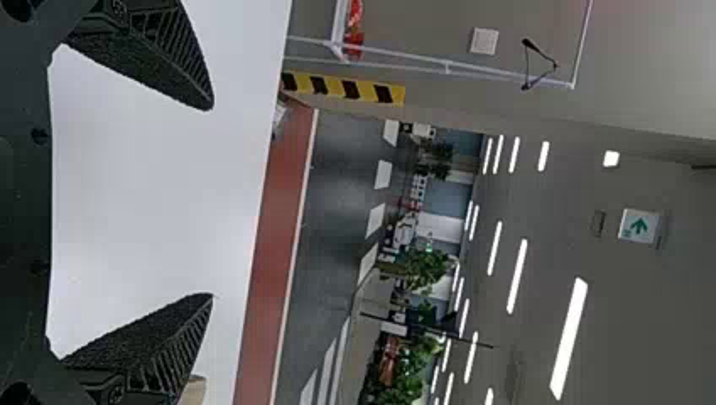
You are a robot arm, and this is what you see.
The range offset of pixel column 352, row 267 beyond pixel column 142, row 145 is 575 cm.
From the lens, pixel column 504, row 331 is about 652 cm away.
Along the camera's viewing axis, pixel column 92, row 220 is 28 cm out.
